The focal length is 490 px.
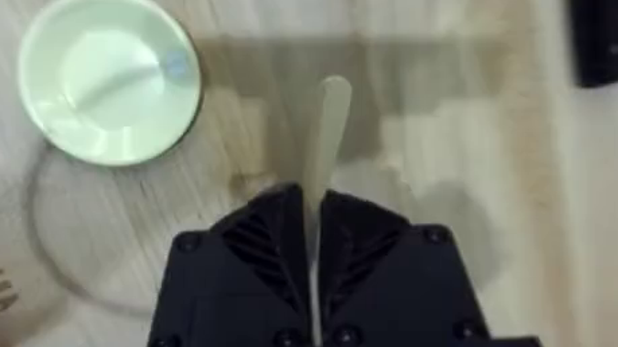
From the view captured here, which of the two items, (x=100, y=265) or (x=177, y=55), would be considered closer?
(x=177, y=55)

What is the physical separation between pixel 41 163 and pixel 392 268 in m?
0.19

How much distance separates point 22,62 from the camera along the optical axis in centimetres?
21.6

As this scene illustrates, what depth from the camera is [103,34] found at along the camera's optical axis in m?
0.22

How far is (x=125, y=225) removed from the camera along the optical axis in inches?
9.93

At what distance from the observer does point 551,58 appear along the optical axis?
0.839 feet

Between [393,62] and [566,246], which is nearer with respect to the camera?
[393,62]

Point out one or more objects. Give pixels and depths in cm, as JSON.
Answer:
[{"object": "wooden spoon", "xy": [330, 136], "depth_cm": 17.4}]

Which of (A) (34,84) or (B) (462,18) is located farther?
(B) (462,18)

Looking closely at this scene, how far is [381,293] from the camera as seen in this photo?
0.399 feet

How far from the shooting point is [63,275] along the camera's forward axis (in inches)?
10.03

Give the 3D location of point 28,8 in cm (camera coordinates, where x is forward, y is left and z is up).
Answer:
(22.1, 12.8, 7.5)

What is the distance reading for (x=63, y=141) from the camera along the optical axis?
0.745 ft

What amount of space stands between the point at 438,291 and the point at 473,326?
0.040 feet

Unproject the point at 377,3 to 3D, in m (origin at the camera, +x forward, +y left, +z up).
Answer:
(0.238, -0.034, 0.083)

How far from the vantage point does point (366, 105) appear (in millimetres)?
251

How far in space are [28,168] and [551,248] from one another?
0.930ft

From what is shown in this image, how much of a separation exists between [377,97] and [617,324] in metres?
0.21
